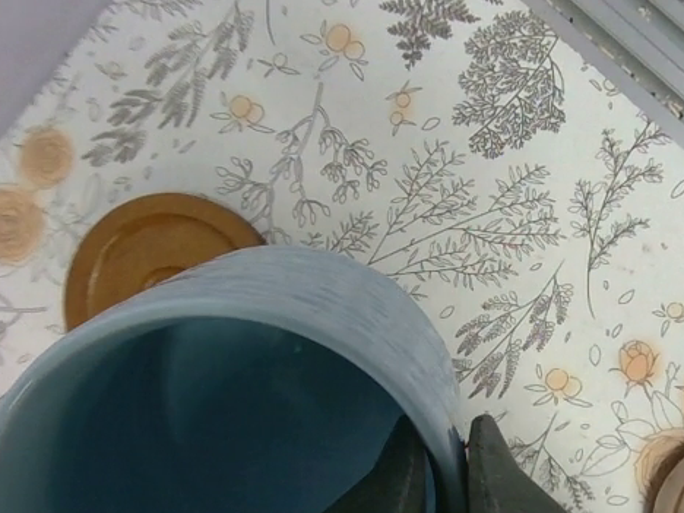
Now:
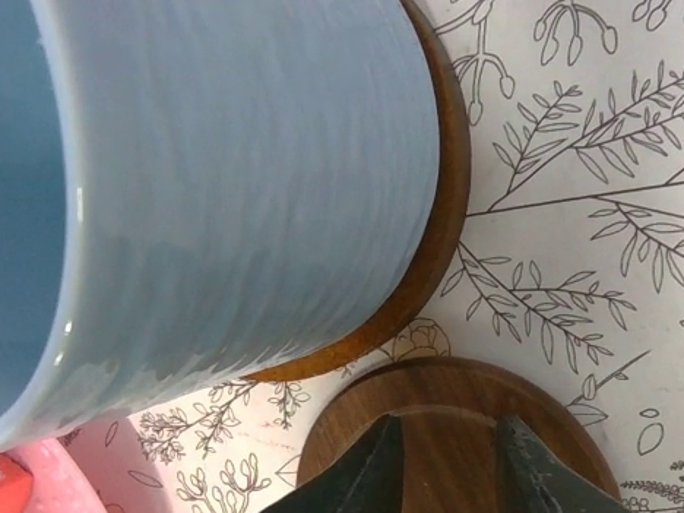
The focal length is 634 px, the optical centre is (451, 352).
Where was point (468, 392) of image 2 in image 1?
hidden
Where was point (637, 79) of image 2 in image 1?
[343, 224]
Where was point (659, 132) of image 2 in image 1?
[359, 243]
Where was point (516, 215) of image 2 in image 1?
hidden
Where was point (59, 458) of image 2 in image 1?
hidden
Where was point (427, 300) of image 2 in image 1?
hidden
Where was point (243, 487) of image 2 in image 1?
hidden
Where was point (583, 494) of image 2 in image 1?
on the gripper
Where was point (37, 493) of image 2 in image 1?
out of view
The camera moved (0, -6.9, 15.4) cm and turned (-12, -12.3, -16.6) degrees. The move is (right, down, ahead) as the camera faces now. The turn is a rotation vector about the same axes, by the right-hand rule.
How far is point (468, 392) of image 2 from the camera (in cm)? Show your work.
Match in image 1: hidden, so can't triangulate
Depth ≈ 15.6 cm
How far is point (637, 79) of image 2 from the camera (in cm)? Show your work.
Match in image 1: (343, 224)
Lens distortion: small
Corrected for the turn = (343, 224) rotated by (12, 12.3, 16.6) degrees = (540, 73)
Shift in x = 540 - 637 = -97 px
Pixels from centre = 540 - 451 = 89 px
Depth = (focal length × move right - pixels from centre × move ahead) / shift = (634 × 0 - 89 × 15.4) / (-97) = (0 - 1370.6) / (-97) = -1370.6 / (-97) = 14.1 cm
